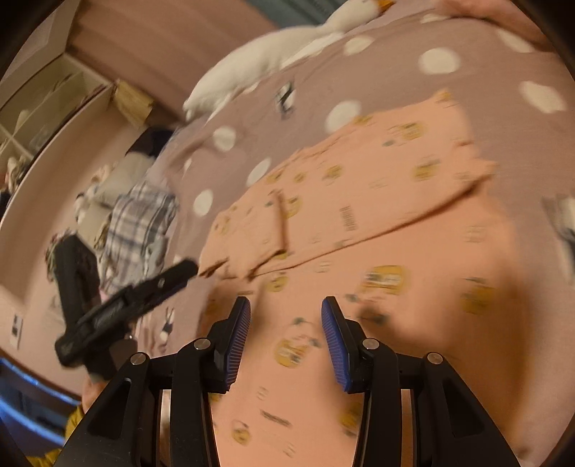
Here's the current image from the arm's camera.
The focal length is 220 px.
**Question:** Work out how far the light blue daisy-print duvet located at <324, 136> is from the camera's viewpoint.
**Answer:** Not in frame.

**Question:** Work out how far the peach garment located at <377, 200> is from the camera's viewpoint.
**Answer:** 0.181 m.

